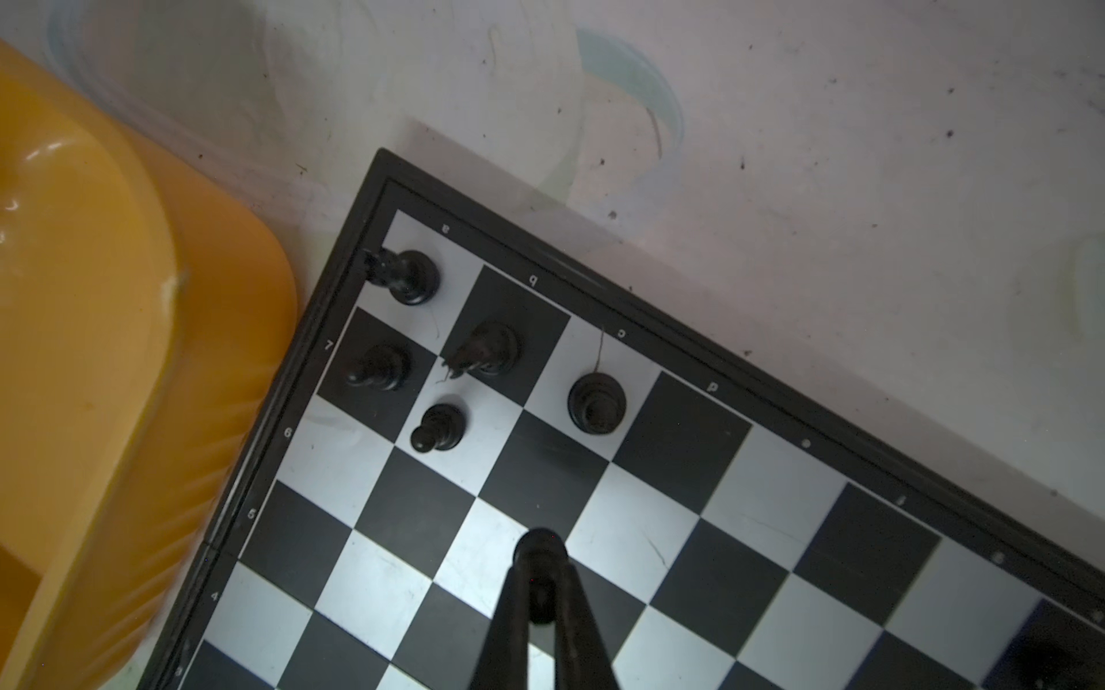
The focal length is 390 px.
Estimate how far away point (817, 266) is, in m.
0.147
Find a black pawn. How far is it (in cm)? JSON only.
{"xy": [439, 432], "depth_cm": 12.5}
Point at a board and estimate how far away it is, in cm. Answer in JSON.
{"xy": [777, 554], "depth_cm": 13.4}
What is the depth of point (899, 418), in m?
0.147
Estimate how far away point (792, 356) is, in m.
0.150
